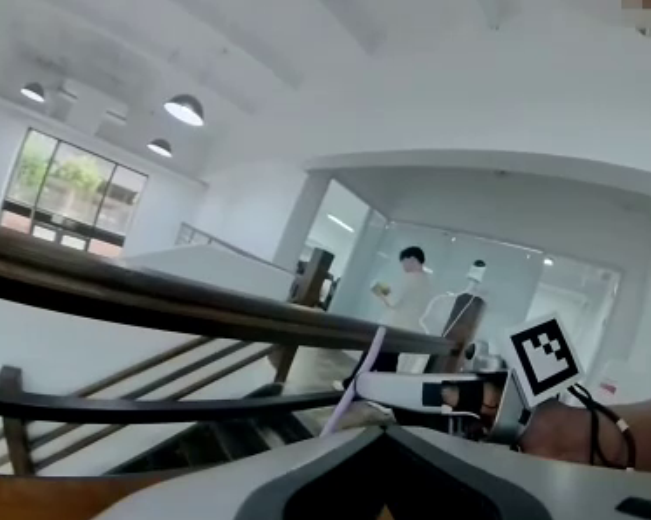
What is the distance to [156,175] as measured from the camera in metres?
6.488

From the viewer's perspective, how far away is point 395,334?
32.45 inches

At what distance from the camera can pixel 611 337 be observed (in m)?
1.673

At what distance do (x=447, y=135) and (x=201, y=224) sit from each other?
5.704 meters

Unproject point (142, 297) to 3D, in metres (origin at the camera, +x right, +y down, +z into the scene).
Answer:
(-0.262, 0.046, 0.350)

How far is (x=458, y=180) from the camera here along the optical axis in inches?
140.39

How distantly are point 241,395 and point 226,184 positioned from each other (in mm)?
4558

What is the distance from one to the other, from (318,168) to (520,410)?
313.1cm

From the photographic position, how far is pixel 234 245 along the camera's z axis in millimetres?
4213

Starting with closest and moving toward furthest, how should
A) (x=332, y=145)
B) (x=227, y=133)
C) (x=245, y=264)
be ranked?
(x=245, y=264), (x=332, y=145), (x=227, y=133)

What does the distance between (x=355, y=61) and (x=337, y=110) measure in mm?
878

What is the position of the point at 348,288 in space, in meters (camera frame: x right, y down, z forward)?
(0.359, 0.464, 4.246)

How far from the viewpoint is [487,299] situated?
2881 millimetres

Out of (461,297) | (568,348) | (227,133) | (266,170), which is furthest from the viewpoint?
(227,133)

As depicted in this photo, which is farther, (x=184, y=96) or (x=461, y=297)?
(x=184, y=96)

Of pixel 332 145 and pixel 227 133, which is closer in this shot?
pixel 332 145

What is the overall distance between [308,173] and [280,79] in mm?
1781

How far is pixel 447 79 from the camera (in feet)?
5.866

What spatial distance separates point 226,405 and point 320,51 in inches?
156.76

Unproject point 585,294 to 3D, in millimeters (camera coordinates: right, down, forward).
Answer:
(2967, 313, 2123)

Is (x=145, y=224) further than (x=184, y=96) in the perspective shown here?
Yes

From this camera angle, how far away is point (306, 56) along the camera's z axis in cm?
327.8

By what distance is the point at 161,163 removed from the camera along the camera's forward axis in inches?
237.95
